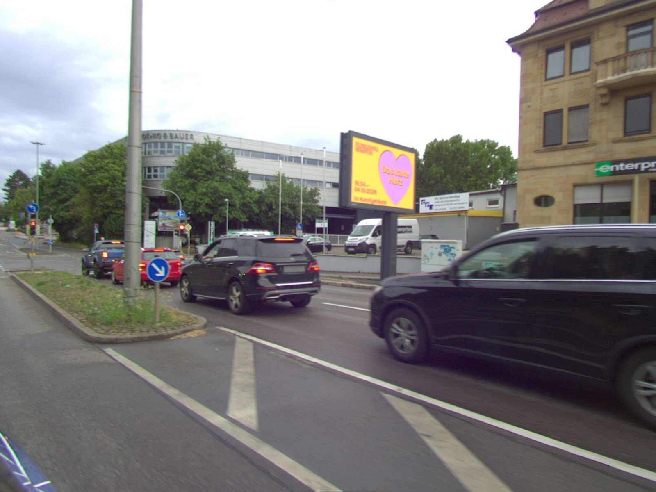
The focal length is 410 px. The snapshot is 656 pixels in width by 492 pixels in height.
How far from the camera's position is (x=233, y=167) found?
60319 millimetres

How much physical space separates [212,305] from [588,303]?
837cm

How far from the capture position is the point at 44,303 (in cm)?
1067

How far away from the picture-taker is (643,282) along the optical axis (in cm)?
323

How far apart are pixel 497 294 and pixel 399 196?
1440 cm

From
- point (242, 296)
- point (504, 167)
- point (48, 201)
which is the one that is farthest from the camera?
point (48, 201)

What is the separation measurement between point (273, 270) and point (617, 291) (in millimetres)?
6392

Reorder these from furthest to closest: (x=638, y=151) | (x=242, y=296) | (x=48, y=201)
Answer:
(x=48, y=201), (x=638, y=151), (x=242, y=296)

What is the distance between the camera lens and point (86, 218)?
66.2 m

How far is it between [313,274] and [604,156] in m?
16.4

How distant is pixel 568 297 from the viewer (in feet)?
11.8

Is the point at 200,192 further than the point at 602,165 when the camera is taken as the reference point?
Yes

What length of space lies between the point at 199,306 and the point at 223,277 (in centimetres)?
118

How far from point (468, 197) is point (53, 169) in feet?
242

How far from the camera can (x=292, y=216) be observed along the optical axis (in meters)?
60.4

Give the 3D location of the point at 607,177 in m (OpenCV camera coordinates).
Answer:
(12.70, -3.01, 18.38)

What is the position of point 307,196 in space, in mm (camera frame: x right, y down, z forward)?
(-3136, -7401, 62326)

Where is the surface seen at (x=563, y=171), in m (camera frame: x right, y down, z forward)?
(11.38, -3.51, 19.62)

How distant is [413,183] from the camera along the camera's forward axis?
18847 mm

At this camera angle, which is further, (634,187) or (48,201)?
(48,201)

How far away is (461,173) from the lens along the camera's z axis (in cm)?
6241

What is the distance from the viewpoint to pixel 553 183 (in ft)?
65.4

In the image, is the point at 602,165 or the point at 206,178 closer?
the point at 602,165
